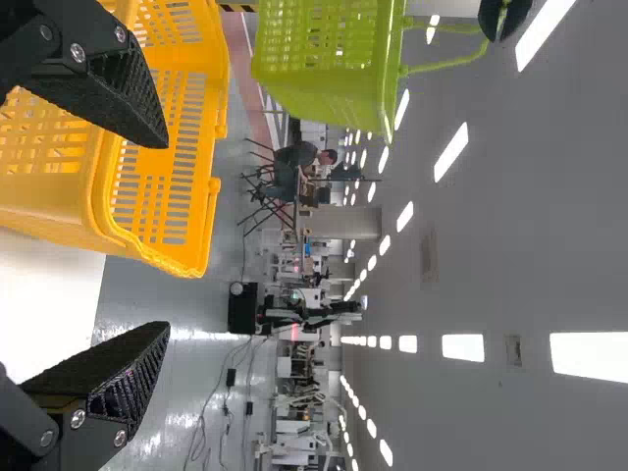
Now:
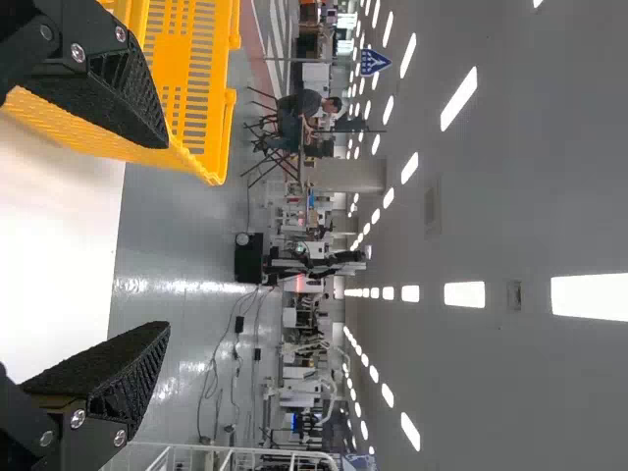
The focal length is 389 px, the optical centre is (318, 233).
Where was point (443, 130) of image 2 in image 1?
[436, 181]
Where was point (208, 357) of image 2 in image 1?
[196, 414]
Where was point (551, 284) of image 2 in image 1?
[550, 340]
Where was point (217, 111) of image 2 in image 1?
[200, 201]
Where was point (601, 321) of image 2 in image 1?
[604, 381]
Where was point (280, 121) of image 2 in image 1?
[276, 171]
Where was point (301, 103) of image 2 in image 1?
[297, 155]
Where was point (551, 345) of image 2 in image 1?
[554, 405]
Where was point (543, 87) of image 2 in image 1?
[531, 144]
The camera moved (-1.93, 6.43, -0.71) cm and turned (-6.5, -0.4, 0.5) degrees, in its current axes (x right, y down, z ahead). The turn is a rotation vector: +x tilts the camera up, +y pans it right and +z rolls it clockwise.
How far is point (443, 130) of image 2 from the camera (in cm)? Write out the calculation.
Match in image 1: (436, 181)
Lens distortion: small
With the camera's turn undone = (436, 181) rotated by (6.5, 0.4, -0.5) degrees = (441, 134)
Disparity in y = 134 - 130 = 4 px, too small to triangulate
Depth ~ 538.9 cm
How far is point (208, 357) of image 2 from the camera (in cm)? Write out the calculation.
Match in image 1: (196, 414)
Lens distortion: small
With the camera's turn undone = (196, 414) rotated by (6.5, 0.4, -0.5) degrees = (206, 363)
Disparity in y = 363 - 357 = 6 px, too small to triangulate
Depth ~ 356.1 cm
